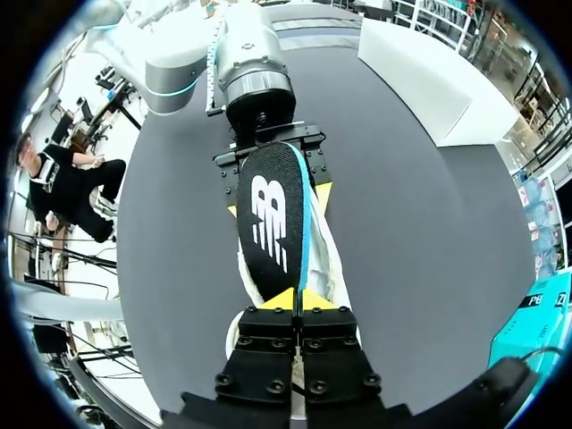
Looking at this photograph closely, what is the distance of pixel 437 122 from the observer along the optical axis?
0.784 feet

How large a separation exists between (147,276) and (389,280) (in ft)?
1.23

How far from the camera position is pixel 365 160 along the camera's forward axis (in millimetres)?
265

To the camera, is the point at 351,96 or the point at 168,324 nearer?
the point at 168,324

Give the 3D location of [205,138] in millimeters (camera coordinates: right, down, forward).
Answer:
(-180, -158, 304)

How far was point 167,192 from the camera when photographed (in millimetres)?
275

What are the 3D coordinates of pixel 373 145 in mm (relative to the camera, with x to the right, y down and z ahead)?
(122, -123, 274)

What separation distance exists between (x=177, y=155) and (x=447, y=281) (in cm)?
51.7

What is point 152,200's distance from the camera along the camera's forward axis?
0.27 m

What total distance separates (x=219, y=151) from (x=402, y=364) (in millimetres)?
443

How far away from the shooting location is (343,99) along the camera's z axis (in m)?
0.31

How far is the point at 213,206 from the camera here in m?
0.26

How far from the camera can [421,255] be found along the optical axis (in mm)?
218

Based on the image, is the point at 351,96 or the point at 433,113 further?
the point at 351,96

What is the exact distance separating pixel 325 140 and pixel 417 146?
0.17 meters

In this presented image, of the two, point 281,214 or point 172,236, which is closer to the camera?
point 281,214

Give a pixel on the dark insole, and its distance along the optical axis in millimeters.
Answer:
(268, 223), 127 millimeters

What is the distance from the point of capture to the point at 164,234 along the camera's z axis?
0.25 m
